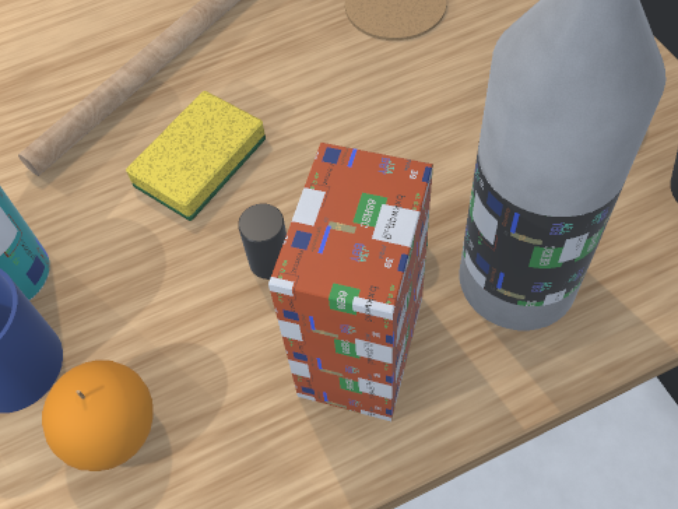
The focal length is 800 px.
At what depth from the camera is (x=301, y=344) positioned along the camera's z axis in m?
0.49

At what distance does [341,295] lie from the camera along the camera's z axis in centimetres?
42.4

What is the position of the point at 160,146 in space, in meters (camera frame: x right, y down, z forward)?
(-0.150, -0.091, 0.665)

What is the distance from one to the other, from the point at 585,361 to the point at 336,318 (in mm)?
228

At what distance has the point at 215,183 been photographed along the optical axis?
65.8 centimetres

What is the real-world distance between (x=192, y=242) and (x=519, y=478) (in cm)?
85.2

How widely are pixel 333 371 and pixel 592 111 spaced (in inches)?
9.00

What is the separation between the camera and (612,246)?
626mm

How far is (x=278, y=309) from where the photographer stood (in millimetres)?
455

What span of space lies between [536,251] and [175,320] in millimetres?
276

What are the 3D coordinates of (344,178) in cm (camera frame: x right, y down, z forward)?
(0.3, -4.4, 46.1)

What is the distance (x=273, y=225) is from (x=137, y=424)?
164 mm

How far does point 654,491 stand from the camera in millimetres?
1287

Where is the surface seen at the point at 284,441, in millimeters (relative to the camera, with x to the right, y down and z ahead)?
(-38, 128, 563)

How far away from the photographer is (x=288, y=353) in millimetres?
509

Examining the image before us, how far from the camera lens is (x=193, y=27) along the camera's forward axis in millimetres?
740

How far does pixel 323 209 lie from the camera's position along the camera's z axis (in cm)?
45.1
